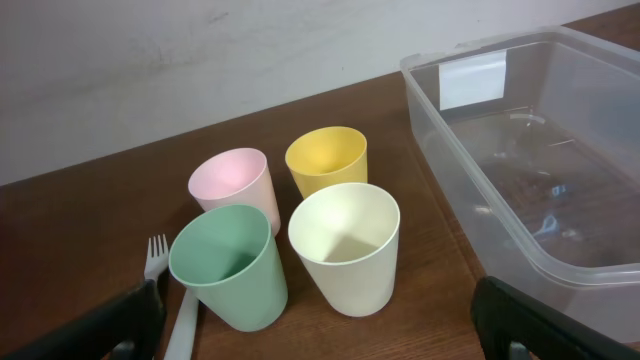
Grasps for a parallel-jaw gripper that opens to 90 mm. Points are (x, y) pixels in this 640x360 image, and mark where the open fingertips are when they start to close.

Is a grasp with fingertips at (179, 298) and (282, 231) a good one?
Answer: Yes

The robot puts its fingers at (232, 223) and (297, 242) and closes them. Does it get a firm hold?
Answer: No

